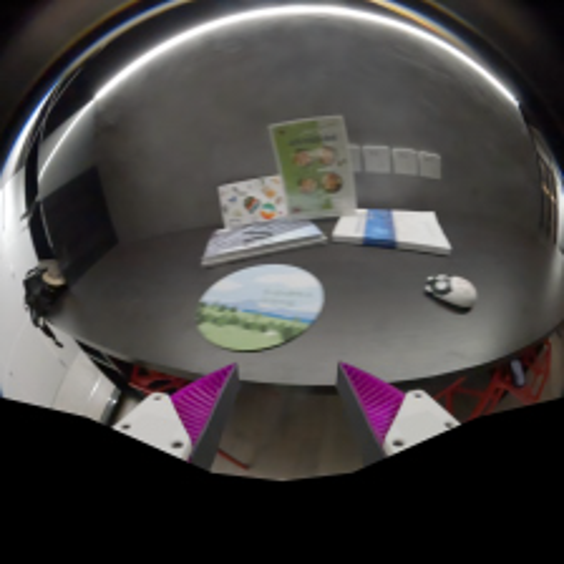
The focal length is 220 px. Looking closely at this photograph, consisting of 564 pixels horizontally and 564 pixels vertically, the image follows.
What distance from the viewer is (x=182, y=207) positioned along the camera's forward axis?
0.538 m

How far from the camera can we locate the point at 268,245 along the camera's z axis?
1.161 feet

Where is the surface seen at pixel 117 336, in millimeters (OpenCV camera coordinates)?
(-247, 82, 251)

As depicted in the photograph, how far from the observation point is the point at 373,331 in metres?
0.198

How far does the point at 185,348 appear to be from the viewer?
8.69 inches

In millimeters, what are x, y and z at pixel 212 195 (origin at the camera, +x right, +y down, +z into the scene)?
(-175, -216, 505)

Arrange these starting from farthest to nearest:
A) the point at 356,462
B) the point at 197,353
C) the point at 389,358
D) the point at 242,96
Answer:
1. the point at 356,462
2. the point at 242,96
3. the point at 197,353
4. the point at 389,358

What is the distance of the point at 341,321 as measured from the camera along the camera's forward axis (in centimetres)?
21.9

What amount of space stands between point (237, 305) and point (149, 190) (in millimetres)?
516

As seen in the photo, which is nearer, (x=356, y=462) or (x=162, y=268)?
(x=162, y=268)

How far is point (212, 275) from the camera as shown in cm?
33.9

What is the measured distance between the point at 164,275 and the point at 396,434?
0.416m

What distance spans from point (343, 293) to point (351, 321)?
4.5cm

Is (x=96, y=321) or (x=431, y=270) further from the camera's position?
(x=96, y=321)

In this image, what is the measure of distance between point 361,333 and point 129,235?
0.779 metres

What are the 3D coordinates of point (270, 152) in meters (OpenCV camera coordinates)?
(-0.026, -0.282, 0.423)

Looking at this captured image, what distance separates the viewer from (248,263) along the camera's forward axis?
13.74 inches

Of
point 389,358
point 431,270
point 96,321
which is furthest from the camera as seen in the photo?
point 96,321

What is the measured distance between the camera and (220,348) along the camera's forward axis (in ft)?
0.702

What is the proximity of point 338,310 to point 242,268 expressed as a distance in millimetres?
172

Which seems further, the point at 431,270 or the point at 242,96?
the point at 242,96

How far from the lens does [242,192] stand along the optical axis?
0.447 metres
